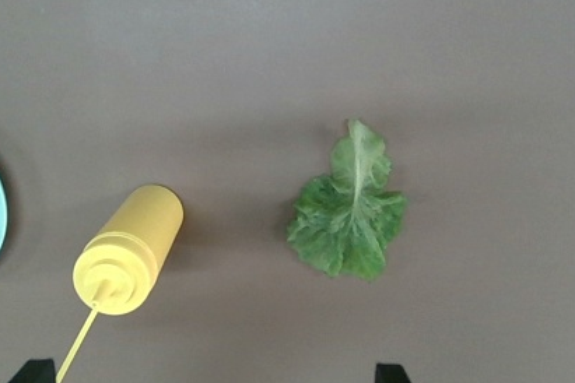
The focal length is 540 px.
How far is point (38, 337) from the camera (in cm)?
62.2
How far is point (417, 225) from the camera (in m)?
0.577
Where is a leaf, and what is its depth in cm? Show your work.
Position in the image: (349, 213)
Endpoints: (321, 270), (384, 144)
Apparent span = √((384 − 321)² + (270 − 144)²) = 141 px
Real span ≈ 14.9 cm
Depth = focal length × real span / apparent span = 540 × 14.9 / 141 = 57.1 cm
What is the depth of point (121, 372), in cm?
63.3
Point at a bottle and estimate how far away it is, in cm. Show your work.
Position in the image: (132, 250)
Endpoints: (78, 255), (137, 307)
Apparent span = √((137 − 78)² + (307 − 255)²) = 79 px
Real span ≈ 6.1 cm
Depth = focal length × real span / apparent span = 540 × 6.1 / 79 = 41.7 cm
